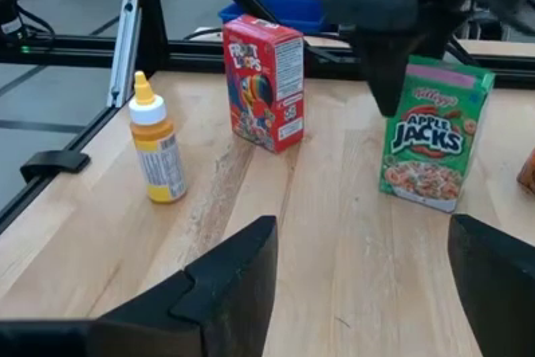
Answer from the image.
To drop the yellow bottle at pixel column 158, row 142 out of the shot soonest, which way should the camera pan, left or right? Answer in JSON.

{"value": "right"}

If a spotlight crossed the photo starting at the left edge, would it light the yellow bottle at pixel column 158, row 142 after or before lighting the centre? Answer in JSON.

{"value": "before"}

